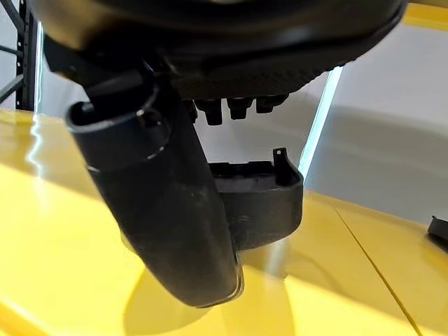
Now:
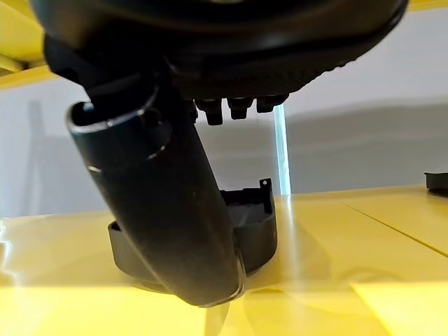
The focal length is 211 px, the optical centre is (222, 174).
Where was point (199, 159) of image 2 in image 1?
on the gripper
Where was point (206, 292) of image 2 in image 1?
on the gripper
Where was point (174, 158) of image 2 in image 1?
on the gripper
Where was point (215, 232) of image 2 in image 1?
on the gripper
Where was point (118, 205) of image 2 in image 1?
on the gripper
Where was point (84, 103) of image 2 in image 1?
on the gripper
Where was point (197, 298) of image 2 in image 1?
on the gripper
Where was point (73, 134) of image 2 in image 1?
on the gripper
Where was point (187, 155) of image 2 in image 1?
on the gripper
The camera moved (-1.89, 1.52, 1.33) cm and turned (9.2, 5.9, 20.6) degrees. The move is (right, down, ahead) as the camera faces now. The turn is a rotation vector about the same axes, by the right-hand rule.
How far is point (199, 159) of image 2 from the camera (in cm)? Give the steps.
Match in image 1: it moves with the camera, so can't triangulate
Estimated depth ≈ 6.7 cm
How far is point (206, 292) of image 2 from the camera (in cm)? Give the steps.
Match in image 1: it moves with the camera, so can't triangulate
Estimated depth ≈ 8.7 cm
